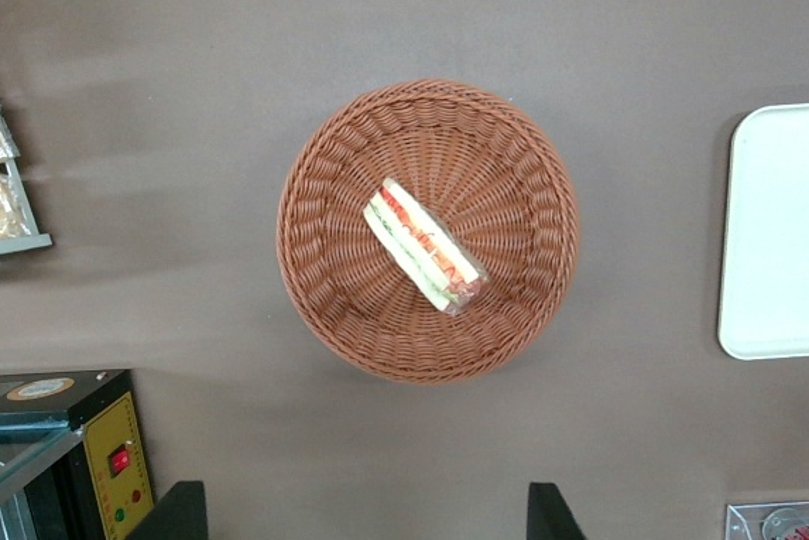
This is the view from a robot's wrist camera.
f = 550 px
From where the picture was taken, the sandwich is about 48.9 centimetres away.
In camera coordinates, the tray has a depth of 57.4 centimetres.
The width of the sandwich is 5.2 centimetres.
